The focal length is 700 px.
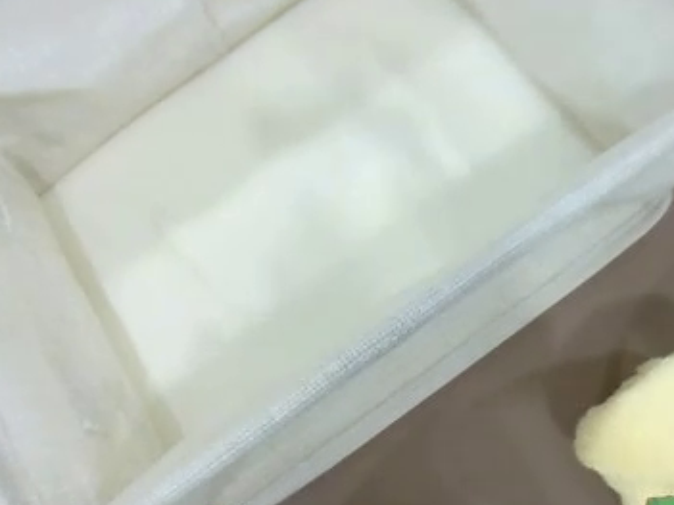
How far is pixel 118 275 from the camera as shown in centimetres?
33.7

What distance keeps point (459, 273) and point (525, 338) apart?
0.433 feet

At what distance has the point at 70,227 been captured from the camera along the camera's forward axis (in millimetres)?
350

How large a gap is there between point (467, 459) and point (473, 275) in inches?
5.49

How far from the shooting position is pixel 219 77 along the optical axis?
35.5cm

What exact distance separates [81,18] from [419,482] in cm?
25.3

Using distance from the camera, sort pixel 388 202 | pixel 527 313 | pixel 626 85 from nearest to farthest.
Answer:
1. pixel 626 85
2. pixel 527 313
3. pixel 388 202

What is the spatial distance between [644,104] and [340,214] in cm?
14.4

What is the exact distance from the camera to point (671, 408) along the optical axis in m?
0.215

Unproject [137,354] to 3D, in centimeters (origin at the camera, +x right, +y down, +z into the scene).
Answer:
(-9.7, 4.7, 32.4)

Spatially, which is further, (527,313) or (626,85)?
(527,313)

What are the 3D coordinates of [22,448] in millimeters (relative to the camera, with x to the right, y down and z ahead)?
(-104, 60, 205)

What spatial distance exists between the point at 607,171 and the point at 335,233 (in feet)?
0.534

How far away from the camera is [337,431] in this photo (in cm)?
25.7

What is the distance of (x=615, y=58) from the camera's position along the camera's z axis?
0.250m

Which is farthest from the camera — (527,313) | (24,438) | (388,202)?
(388,202)

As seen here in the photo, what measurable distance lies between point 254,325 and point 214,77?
13.3 cm

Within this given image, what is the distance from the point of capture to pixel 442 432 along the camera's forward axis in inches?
11.49

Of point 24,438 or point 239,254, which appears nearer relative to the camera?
point 24,438

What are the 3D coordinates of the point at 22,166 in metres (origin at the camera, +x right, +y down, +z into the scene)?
(-0.162, -0.047, 0.332)

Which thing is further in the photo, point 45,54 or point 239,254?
point 239,254

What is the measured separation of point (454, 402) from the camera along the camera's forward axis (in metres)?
0.294

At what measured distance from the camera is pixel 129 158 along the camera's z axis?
35.3cm
